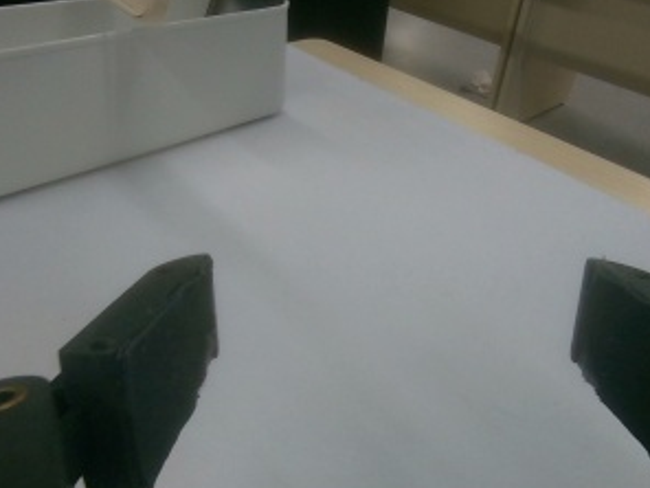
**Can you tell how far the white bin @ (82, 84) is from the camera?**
32.4 centimeters.

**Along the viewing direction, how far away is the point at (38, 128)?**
32.3 centimeters.

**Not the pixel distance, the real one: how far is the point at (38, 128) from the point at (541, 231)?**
34.3 centimeters.

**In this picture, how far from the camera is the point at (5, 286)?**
27.4 centimeters.

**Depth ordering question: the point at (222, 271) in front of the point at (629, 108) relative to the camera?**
Yes.

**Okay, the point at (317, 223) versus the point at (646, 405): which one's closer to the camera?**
The point at (646, 405).

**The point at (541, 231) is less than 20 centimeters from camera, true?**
No.

